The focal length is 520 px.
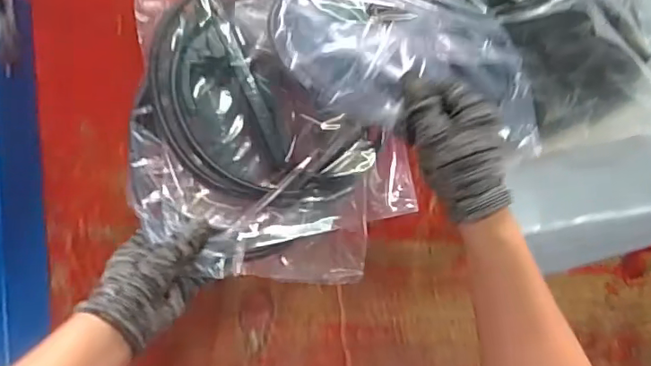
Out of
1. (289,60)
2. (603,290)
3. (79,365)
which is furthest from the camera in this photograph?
(603,290)

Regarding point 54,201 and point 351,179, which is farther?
point 54,201

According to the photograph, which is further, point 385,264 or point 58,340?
point 385,264

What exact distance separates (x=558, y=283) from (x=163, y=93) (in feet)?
1.543

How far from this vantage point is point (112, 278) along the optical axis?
0.451 m

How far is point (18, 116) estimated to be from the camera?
1.843ft

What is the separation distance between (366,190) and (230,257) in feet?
0.474

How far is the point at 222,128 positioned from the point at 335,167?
0.118 meters

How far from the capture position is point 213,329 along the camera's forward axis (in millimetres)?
594

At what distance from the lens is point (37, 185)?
1.899ft

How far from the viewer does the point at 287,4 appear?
0.495m

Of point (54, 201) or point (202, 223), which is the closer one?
point (202, 223)

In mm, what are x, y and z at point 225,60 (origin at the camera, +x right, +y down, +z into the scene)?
(-93, -120, 520)

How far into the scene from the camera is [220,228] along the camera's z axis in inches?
19.85

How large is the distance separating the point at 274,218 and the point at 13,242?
0.239 metres

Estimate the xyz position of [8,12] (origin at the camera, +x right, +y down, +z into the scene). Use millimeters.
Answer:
(-292, -163, 538)

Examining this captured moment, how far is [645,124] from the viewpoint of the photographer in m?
0.508

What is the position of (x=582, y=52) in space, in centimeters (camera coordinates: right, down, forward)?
(27.6, -14.1, 51.2)

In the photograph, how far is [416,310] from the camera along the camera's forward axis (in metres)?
0.588

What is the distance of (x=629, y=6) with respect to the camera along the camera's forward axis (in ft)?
1.667

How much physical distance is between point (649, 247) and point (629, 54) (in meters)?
0.236

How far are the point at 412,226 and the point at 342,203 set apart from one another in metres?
0.098

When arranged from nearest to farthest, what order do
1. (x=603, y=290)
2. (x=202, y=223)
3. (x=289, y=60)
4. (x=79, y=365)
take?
(x=79, y=365) < (x=289, y=60) < (x=202, y=223) < (x=603, y=290)
